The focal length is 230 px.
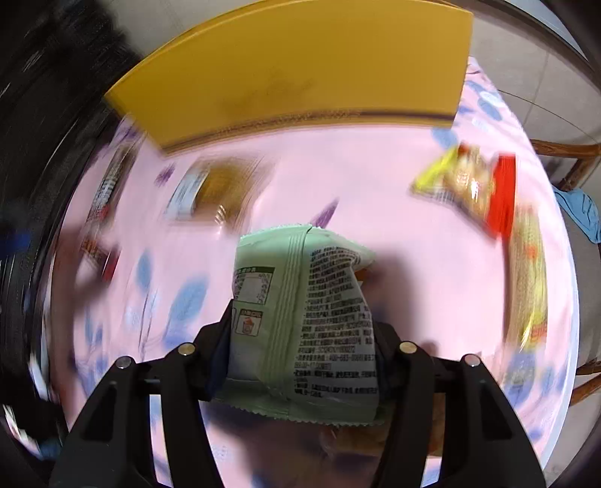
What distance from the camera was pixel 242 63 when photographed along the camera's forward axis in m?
0.130

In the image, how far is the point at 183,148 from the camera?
225 mm

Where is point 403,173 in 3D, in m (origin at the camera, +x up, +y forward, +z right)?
(0.054, 0.154, 0.079)

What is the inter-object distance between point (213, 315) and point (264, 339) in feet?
0.240

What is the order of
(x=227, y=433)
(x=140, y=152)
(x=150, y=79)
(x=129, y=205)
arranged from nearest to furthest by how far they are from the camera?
1. (x=227, y=433)
2. (x=150, y=79)
3. (x=129, y=205)
4. (x=140, y=152)

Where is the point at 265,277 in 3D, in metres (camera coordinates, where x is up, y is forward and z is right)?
(-0.014, 0.102, -0.014)

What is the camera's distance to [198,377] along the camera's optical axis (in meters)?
0.064

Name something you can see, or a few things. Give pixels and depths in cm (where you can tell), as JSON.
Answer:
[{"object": "long yellow pack", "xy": [530, 278]}, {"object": "pale green snack bag", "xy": [304, 319], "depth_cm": 8.8}]

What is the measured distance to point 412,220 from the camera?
5.46 inches

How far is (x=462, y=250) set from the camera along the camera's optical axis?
0.400 feet

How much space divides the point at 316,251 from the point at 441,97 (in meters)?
0.168

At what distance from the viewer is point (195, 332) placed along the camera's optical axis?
142 mm

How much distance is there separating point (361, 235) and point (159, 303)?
0.161 metres

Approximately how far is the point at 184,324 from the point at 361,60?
22.9 centimetres

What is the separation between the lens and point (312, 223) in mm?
155

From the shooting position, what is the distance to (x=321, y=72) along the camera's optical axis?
13.7 centimetres

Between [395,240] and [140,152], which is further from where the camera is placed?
[140,152]

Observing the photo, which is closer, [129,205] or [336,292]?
[336,292]
